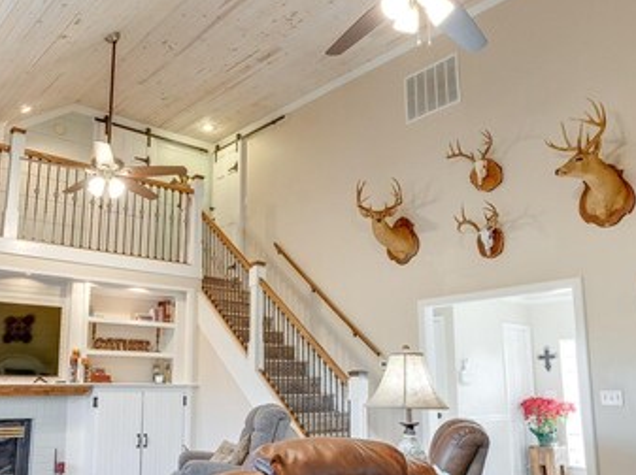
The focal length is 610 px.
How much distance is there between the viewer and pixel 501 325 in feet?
26.2

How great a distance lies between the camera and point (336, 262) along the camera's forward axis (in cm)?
736

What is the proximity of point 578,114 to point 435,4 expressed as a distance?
2.76 metres

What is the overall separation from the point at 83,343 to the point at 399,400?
433 cm

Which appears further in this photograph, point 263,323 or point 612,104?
point 263,323

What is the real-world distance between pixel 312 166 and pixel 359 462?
6.19 meters

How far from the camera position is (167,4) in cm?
611

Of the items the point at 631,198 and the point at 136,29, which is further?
the point at 136,29

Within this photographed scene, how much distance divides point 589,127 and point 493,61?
1299mm

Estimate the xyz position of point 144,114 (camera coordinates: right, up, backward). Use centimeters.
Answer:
(-255, 178, -886)

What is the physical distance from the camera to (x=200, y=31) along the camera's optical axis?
6.77 metres

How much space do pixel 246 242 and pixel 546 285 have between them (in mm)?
4698

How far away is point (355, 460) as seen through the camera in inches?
81.2

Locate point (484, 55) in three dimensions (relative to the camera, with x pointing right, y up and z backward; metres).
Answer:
(1.62, 1.78, -6.25)

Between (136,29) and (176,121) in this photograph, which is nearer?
(136,29)

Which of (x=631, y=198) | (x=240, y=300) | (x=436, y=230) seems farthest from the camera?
(x=240, y=300)

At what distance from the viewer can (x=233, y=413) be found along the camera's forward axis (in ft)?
21.9

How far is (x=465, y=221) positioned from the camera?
602 cm

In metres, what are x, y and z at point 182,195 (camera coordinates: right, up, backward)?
(-1.85, 0.56, -8.16)

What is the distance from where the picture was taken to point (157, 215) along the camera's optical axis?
27.0 ft

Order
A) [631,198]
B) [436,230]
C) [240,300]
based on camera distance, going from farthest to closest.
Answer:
[240,300] > [436,230] > [631,198]

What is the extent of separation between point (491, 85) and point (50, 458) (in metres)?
6.01

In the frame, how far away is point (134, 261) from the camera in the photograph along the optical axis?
23.5ft
